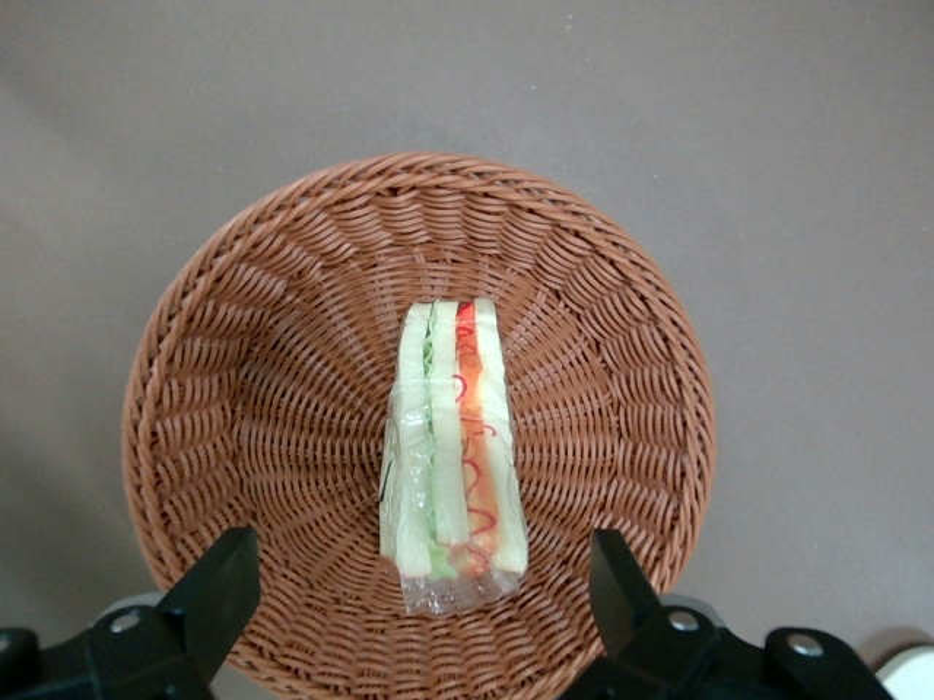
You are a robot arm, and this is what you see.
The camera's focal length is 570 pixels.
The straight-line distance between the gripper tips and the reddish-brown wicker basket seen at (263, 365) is 18.8cm.
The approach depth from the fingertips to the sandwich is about 7.5cm.
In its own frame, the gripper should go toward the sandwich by 0.4cm to the right and 0.0cm up.
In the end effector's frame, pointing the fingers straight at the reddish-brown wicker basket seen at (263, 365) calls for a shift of 10.2cm to the left and 2.3cm up.
